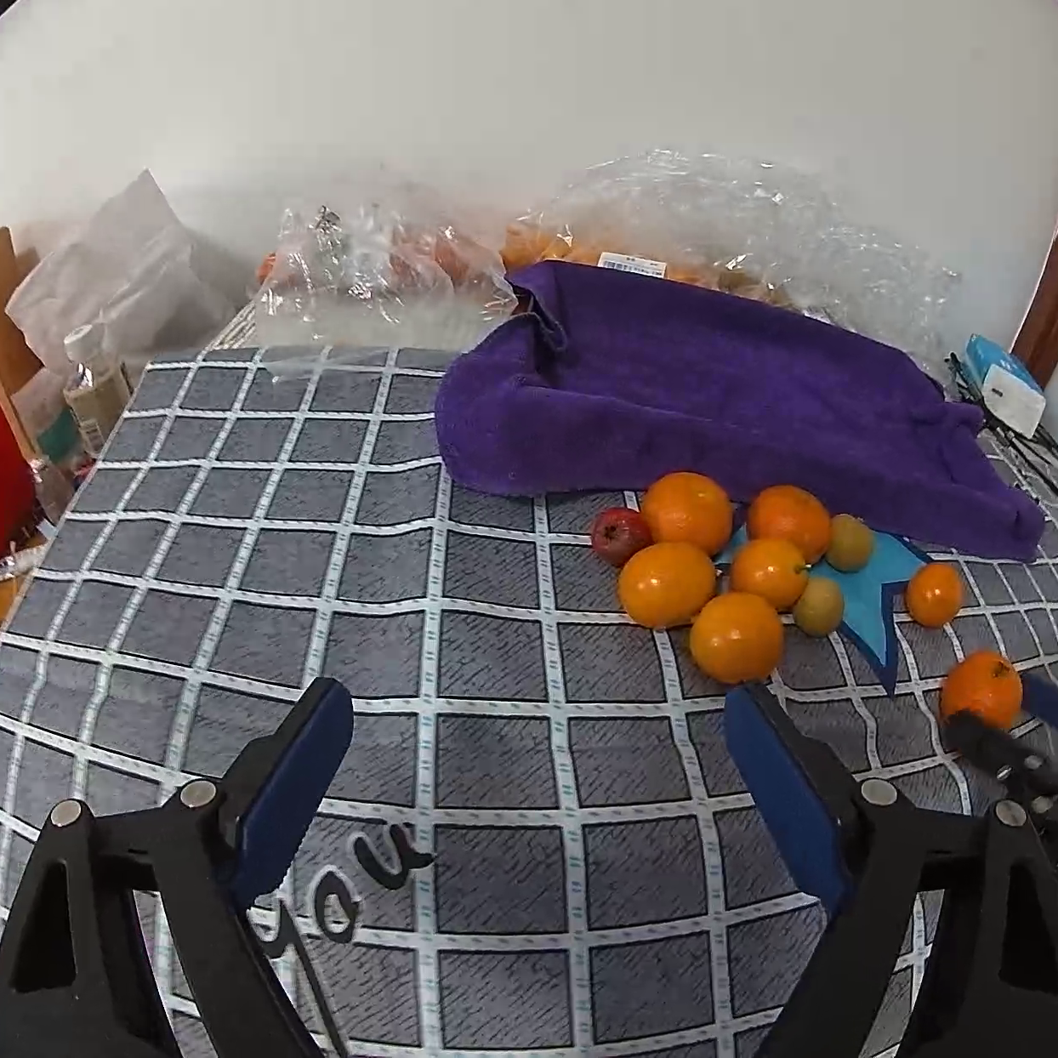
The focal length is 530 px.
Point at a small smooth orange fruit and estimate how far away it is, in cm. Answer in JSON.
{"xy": [668, 583], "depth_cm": 18.1}
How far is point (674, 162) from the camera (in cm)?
35.1
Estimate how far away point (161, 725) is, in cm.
13.4
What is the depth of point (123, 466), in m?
0.22
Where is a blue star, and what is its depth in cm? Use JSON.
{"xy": [867, 622], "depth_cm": 20.6}
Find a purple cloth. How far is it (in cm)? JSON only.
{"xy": [626, 380], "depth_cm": 30.3}
